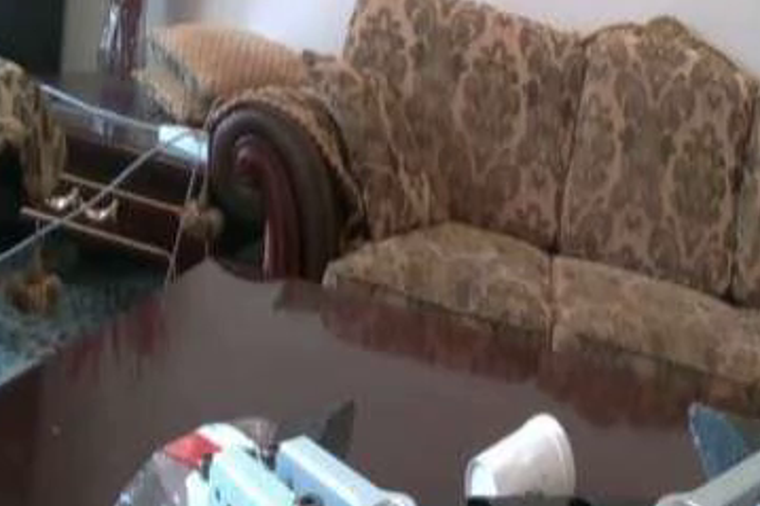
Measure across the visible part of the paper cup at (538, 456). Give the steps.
Physical span ~ 9.9 cm
Opposite edges: (477, 456), (572, 456)
Apparent span = 572 - 477 = 95 px
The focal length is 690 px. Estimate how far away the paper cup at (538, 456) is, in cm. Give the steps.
Depth = focal length * physical span / apparent span = 690 * 9.9 / 95 = 71.9 cm
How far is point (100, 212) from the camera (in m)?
1.734
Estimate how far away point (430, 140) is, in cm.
212.5
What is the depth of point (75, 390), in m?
0.739
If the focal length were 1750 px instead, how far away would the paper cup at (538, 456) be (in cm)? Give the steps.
Depth = focal length * physical span / apparent span = 1750 * 9.9 / 95 = 182.4 cm
